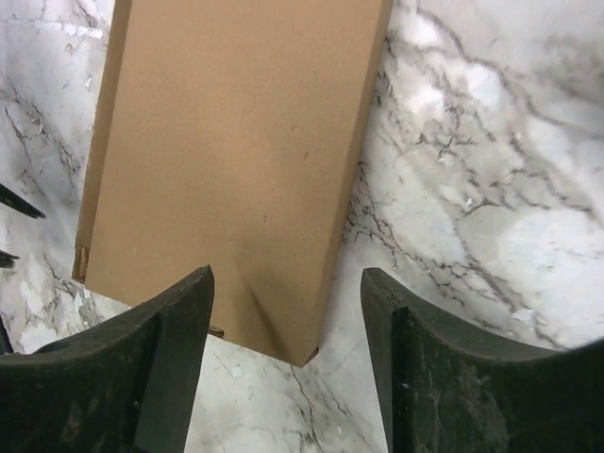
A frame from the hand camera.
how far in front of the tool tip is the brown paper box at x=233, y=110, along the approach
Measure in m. 0.071 metres
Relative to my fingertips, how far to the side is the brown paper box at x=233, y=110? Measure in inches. Left by 1.0 inches
